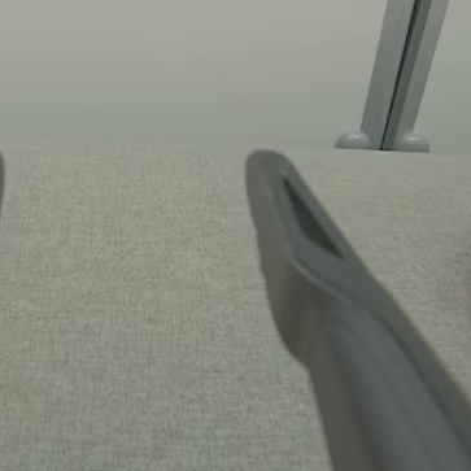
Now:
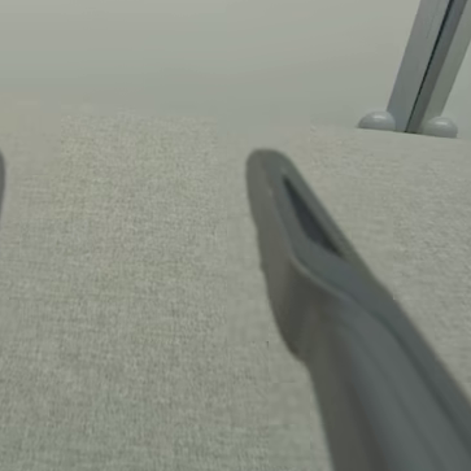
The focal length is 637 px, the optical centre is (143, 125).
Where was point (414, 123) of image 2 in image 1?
[388, 141]
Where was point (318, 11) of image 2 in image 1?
[287, 40]
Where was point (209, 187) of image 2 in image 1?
[183, 209]
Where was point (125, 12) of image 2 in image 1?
[106, 52]
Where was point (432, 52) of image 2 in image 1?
[398, 72]
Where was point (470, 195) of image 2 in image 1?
[421, 202]
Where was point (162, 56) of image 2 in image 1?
[144, 91]
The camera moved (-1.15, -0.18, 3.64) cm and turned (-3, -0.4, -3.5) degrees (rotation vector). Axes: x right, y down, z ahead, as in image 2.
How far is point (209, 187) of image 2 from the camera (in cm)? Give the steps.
Same point in image 1: (183, 209)
Lens distortion: small
Without the rotation = (183, 209) rotated by (3, 0.4, 3.5) degrees = (183, 178)
Disparity in x = 183 - 209 = -26 px
Pixels from centre = 183 - 143 = 40 px
Depth = (focal length · move right - pixels from centre · move ahead) / disparity = (637 · (-1.15) - 40 · 3.64) / (-26) = (-732.55 - 145.6) / (-26) = -878.15 / (-26) = 33.8 cm
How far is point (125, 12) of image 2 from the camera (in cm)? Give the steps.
Same point in image 1: (106, 52)
Lens distortion: small
Without the rotation = (106, 52) rotated by (3, 0.4, 3.5) degrees = (116, 16)
Disparity in x = 116 - 125 = -9 px, too small to triangulate
Depth ≈ 67.8 cm
